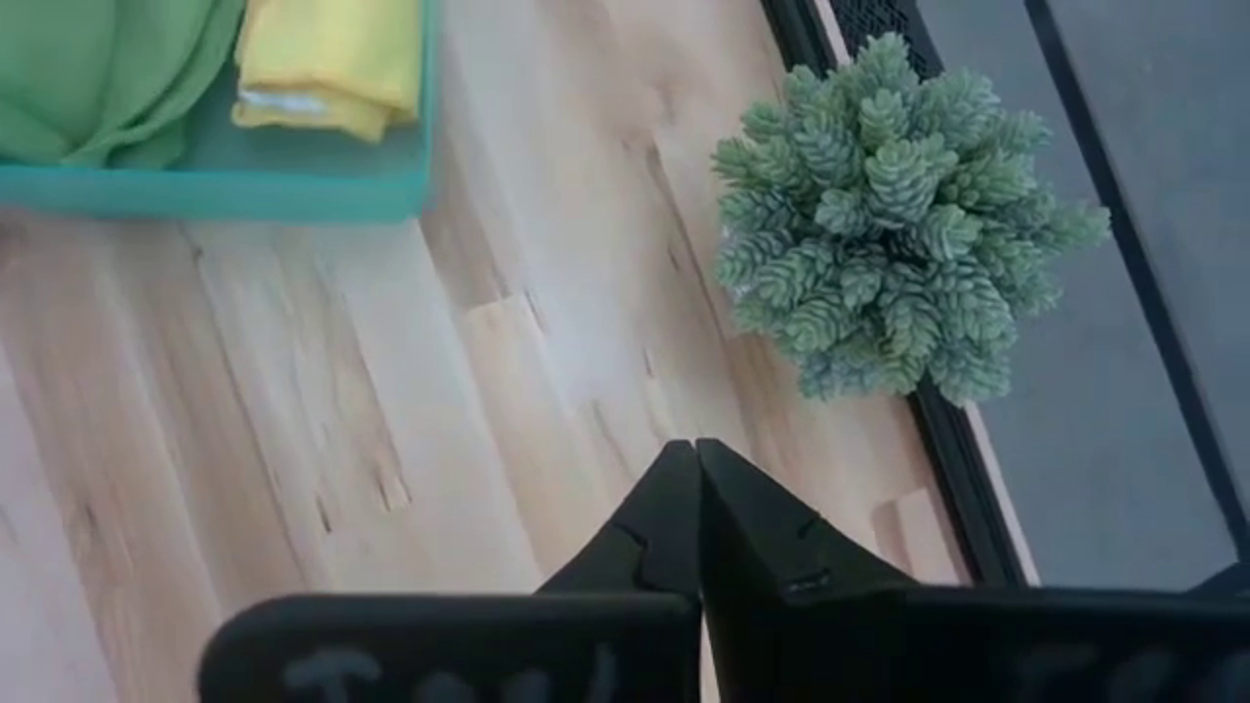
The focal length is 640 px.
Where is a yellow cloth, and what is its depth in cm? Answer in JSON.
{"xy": [327, 51], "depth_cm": 25.9}
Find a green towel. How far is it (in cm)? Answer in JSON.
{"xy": [110, 61], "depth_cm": 25.8}
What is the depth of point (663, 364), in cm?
33.2
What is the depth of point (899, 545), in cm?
35.5
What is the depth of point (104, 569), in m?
0.260
